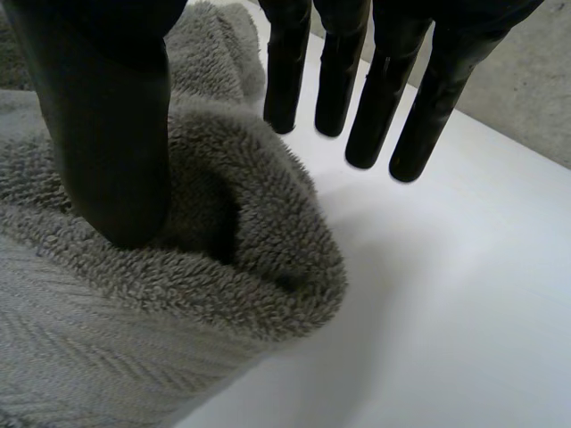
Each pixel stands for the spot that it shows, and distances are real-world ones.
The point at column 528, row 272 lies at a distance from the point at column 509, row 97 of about 0.309 m.
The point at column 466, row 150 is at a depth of 0.403 m.
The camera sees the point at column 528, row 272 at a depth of 0.265 m.
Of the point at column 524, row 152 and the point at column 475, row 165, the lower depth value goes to the point at column 475, row 165.
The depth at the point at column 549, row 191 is 0.379 m.
